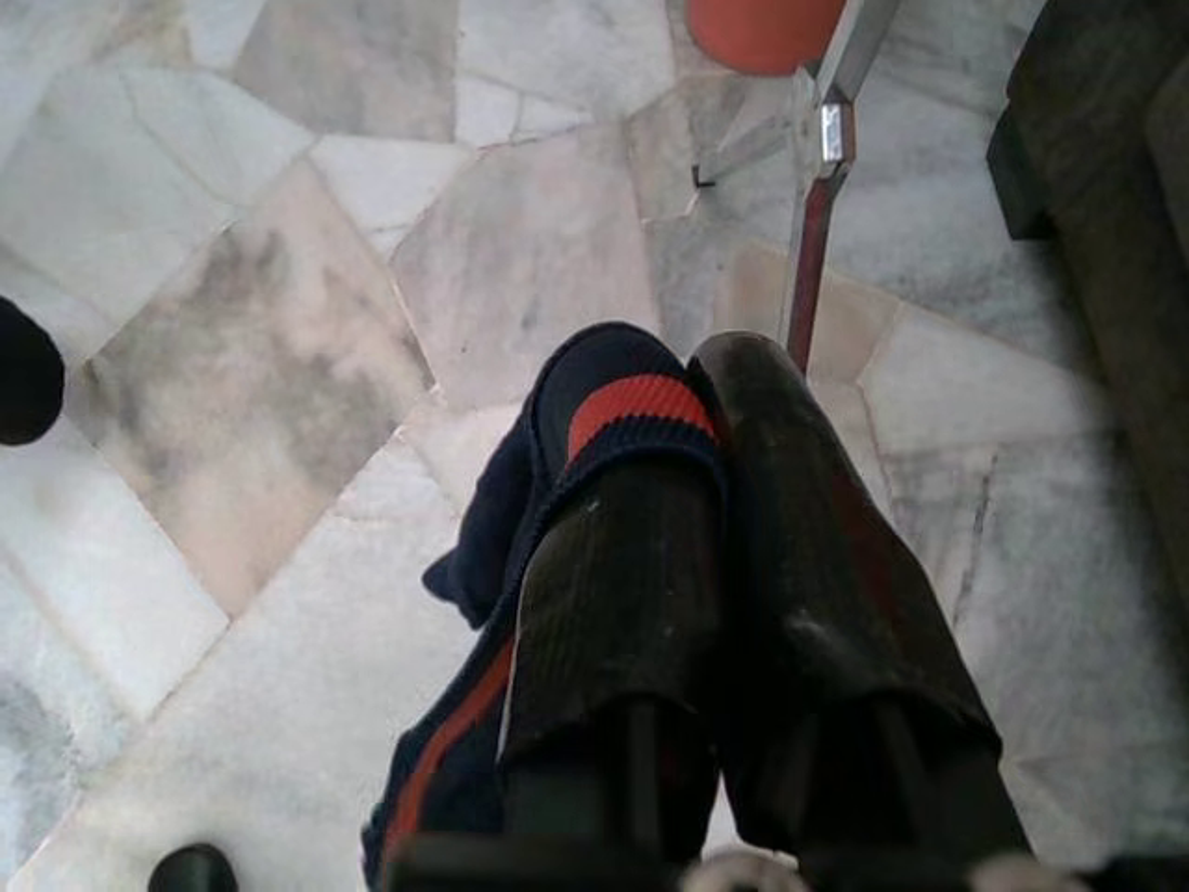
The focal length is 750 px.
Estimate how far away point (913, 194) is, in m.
0.86
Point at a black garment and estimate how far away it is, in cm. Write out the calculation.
Location: (30, 361)
Endpoints: (32, 320), (32, 441)
Size in pixels = 441 - 320 = 121 px
Actual size ~ 11.6 cm
Distance = focal length * actual size / size in pixels = 750 * 11.6 / 121 = 71.9 cm
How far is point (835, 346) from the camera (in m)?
0.79
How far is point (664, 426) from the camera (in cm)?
6.6
